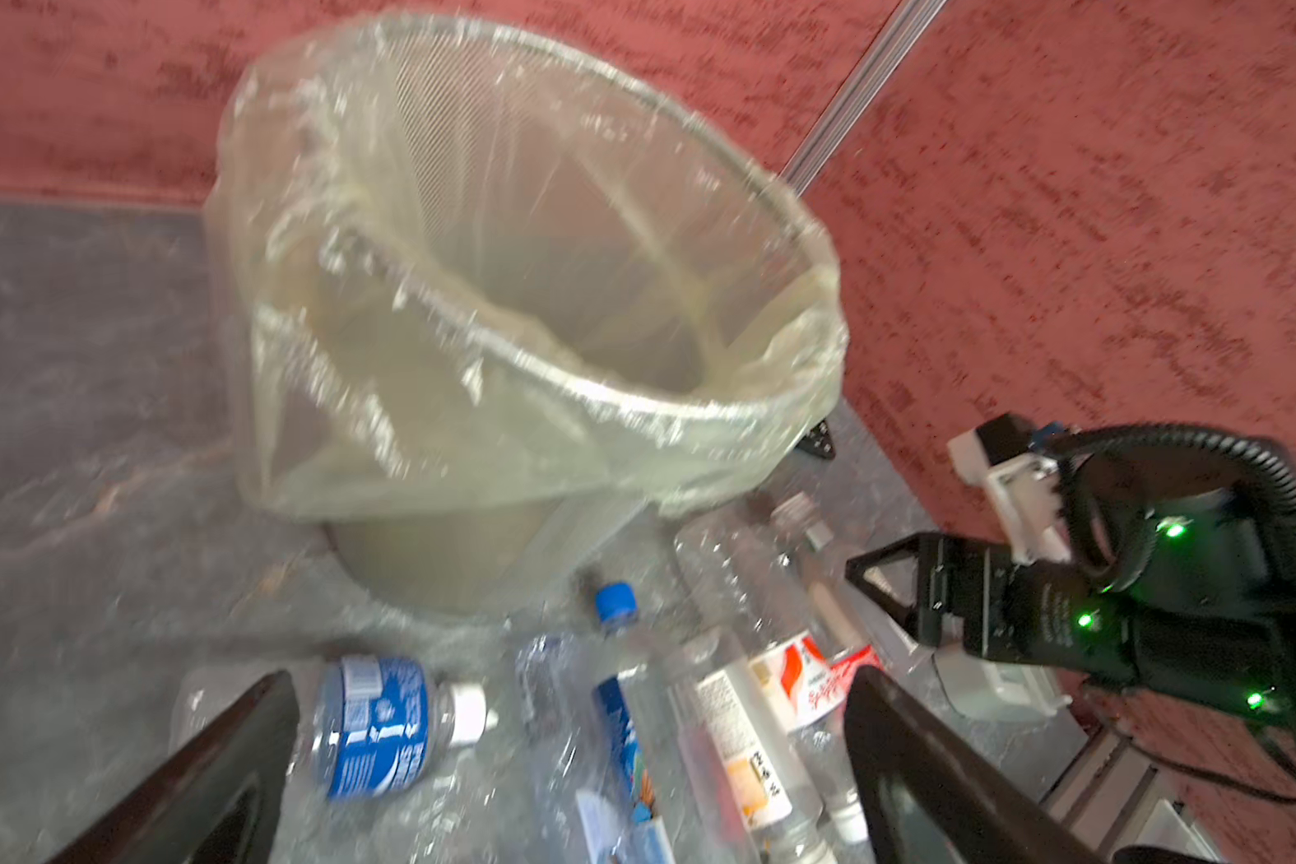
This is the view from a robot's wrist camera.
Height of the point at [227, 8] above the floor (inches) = 7
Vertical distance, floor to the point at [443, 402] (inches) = 10
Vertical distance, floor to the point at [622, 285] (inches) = 7
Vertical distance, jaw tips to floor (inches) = 12
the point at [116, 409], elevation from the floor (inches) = 0
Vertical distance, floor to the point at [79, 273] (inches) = 0
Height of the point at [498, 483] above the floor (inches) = 9
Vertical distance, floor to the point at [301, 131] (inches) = 11
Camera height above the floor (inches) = 16
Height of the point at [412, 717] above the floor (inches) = 2
